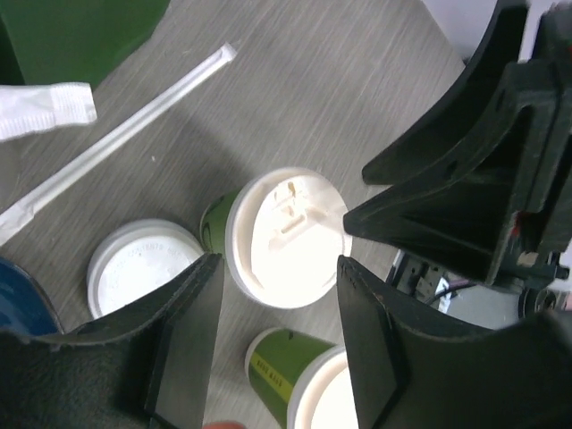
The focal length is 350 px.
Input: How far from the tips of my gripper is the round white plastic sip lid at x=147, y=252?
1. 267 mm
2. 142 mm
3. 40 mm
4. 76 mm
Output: 2
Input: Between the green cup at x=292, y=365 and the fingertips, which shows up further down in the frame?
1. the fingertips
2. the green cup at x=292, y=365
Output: 2
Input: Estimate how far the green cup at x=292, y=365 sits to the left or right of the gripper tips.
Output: right: 8 mm
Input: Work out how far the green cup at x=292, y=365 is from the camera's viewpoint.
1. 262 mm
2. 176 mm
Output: 1
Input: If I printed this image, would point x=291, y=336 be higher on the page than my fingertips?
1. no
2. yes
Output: 1
